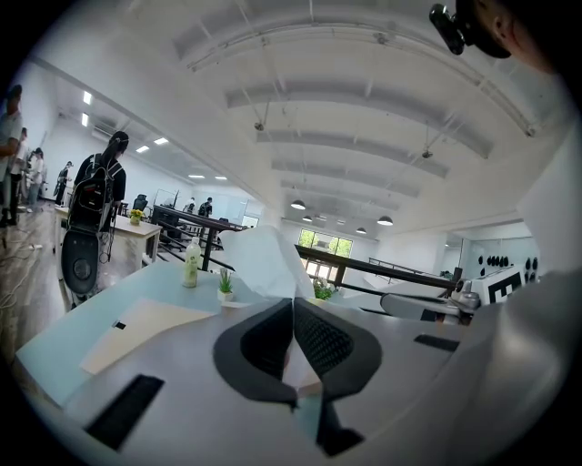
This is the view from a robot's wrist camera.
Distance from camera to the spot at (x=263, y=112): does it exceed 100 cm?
yes
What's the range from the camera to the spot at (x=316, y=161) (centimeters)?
438.4
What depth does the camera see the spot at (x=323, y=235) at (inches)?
247.7
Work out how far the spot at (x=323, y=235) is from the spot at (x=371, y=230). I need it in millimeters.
2474
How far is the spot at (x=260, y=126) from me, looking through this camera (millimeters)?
2139
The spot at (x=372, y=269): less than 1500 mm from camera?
yes
